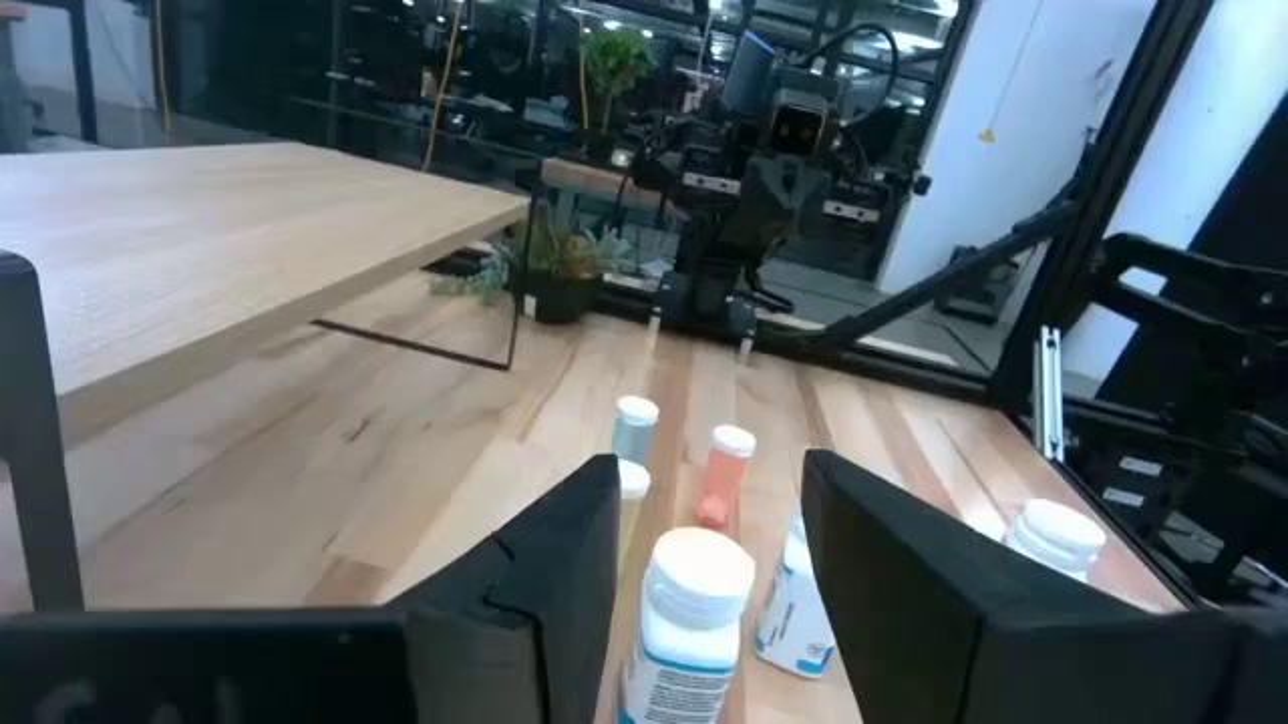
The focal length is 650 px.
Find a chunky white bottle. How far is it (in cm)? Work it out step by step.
Pixel: (677, 672)
Opposite edges: (640, 621), (740, 644)
Span in pixels = √((740 - 640)² + (644 - 621)²) = 103 px
True span ≈ 3.7 cm
Depth = focal length · true span / span in pixels = 650 · 3.7 / 103 = 23.3 cm
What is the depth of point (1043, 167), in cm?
417.8
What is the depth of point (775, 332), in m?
0.757
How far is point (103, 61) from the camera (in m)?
3.368
